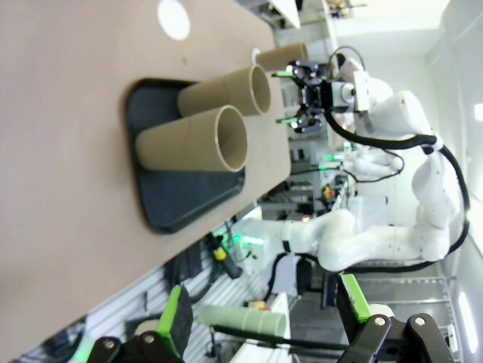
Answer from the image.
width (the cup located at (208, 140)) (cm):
7.3
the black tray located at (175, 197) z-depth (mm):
484
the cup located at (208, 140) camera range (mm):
320
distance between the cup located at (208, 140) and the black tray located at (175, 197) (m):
0.196
